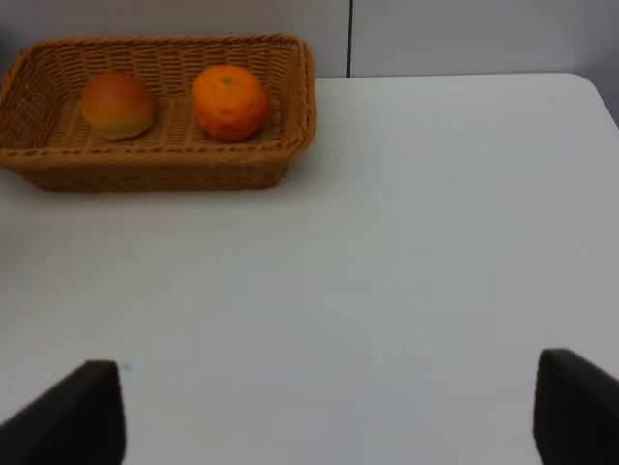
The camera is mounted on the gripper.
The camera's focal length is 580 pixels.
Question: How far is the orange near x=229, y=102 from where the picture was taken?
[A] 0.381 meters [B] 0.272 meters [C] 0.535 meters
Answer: [C]

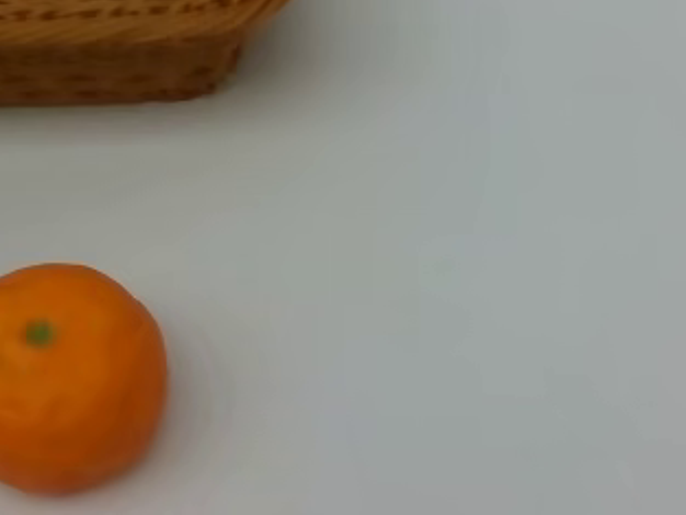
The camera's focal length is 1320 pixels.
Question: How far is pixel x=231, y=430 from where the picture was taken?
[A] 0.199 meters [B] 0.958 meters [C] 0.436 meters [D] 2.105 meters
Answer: [C]

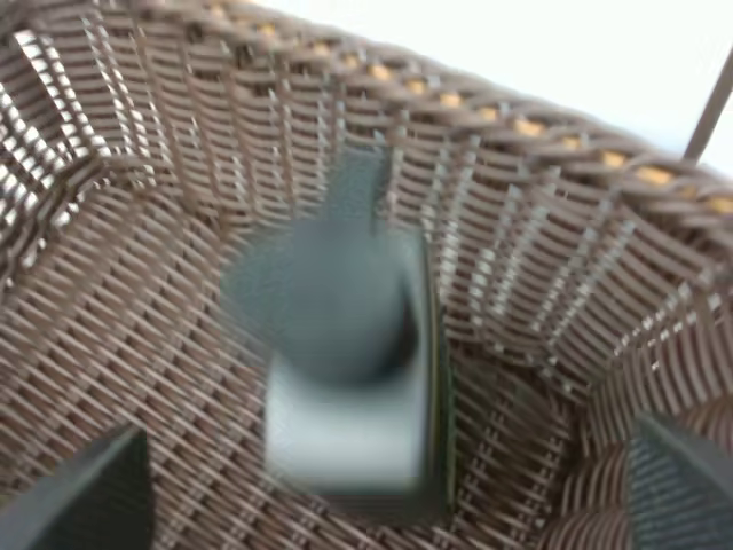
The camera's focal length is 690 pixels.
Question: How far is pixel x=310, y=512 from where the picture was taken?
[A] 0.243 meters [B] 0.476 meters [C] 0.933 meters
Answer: [A]

